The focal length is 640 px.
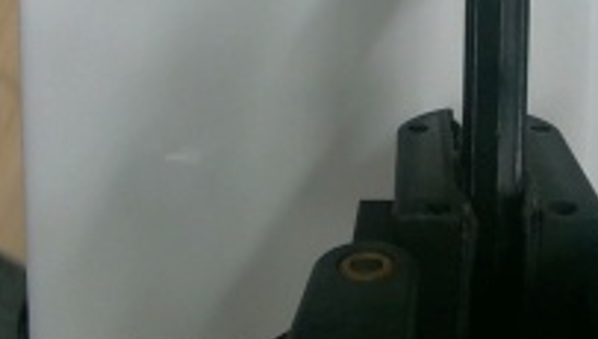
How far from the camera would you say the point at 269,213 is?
0.574 ft

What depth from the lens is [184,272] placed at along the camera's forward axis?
0.180 m

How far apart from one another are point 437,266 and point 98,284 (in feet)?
0.416

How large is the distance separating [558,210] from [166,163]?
12.0 cm

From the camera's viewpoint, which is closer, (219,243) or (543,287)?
(543,287)

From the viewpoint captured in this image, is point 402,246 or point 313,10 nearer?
point 402,246

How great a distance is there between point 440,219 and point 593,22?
0.110m

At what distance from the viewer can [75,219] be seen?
0.182 metres

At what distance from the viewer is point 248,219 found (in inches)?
6.93

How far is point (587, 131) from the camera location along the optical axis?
6.31 inches

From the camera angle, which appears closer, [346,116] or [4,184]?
[346,116]

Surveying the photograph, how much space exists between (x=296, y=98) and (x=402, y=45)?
0.031 m

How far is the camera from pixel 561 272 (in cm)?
7.5

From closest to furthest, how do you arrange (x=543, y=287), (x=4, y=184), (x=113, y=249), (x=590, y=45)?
(x=543, y=287) → (x=590, y=45) → (x=113, y=249) → (x=4, y=184)

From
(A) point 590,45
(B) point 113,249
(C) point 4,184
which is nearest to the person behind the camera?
(A) point 590,45

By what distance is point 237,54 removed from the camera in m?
0.173

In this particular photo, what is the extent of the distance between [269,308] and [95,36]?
0.085m

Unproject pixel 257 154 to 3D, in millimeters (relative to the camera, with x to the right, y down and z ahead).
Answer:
(-10, -4, 174)

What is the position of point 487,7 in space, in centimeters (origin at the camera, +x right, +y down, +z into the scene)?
(2.4, -2.1, 7.9)

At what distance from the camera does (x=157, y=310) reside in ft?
0.595

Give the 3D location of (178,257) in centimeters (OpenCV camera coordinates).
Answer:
(-3.1, 2.3, 18.0)

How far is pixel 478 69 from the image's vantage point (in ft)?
0.264

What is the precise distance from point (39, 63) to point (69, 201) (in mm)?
37
